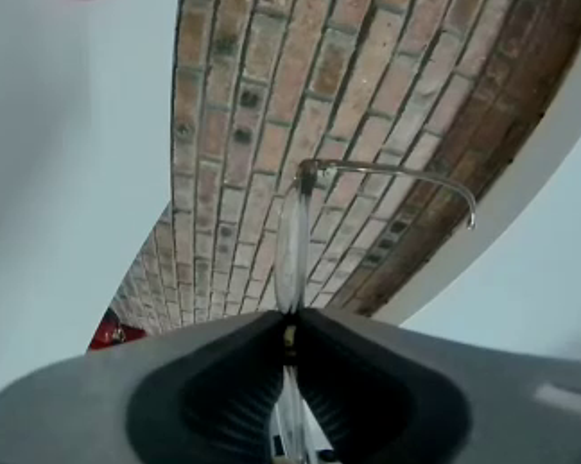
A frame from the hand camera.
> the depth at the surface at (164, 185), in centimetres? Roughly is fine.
56
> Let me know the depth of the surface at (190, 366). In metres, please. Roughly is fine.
0.07
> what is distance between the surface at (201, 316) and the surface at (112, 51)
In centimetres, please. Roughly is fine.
108
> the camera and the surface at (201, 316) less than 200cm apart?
yes
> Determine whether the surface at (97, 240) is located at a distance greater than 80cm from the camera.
no
